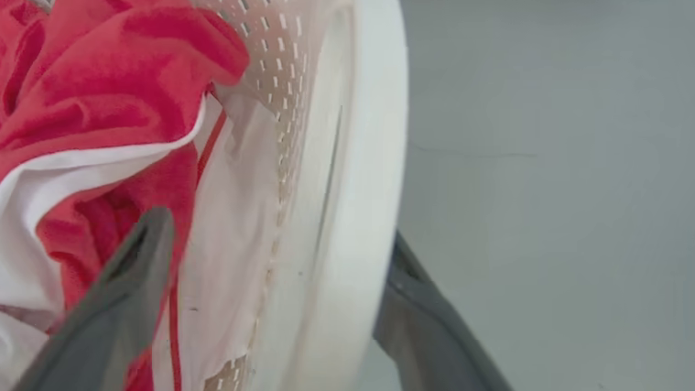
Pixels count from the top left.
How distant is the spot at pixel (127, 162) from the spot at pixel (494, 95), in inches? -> 10.0
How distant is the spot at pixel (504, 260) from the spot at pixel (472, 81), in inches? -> 4.6
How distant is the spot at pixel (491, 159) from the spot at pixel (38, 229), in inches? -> 10.4
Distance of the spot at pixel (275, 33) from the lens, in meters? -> 0.159
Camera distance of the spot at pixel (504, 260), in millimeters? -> 300
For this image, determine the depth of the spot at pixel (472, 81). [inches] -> 12.5
